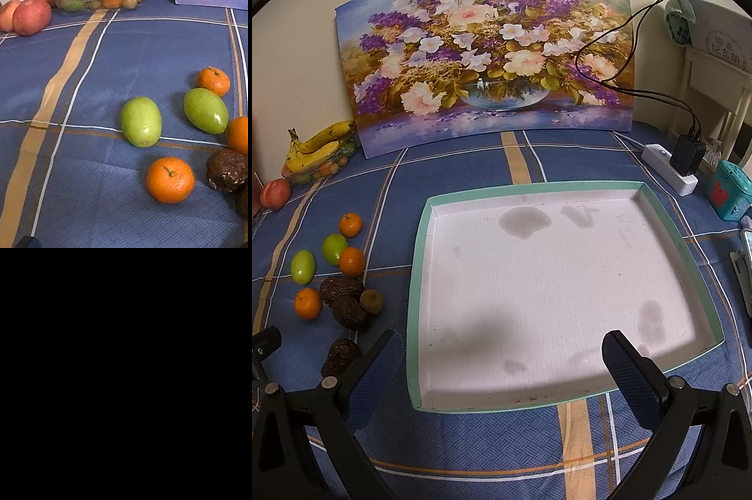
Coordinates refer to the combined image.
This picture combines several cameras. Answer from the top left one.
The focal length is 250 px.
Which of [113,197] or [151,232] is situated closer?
[151,232]

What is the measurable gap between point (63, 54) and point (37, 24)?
0.115 m

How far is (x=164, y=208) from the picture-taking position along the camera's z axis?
19.9 centimetres

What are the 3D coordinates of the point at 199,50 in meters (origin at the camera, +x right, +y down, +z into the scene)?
(0.098, -0.101, 0.312)

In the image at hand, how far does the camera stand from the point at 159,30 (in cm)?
35.5

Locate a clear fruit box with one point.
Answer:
(100, 3)

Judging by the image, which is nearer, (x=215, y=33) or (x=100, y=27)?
(x=215, y=33)

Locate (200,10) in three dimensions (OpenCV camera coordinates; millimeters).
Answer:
(126, -201, 385)

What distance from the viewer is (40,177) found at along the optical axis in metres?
0.239

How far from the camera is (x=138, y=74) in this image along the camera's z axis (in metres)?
0.301

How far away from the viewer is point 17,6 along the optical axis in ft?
1.392

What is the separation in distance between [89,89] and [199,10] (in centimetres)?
24.5

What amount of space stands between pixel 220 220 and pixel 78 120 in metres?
0.179

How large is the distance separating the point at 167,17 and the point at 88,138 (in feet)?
0.816

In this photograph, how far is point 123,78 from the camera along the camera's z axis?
302 millimetres

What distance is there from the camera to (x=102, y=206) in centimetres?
21.0

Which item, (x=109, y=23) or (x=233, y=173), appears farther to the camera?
(x=109, y=23)

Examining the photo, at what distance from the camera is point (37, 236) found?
0.202m
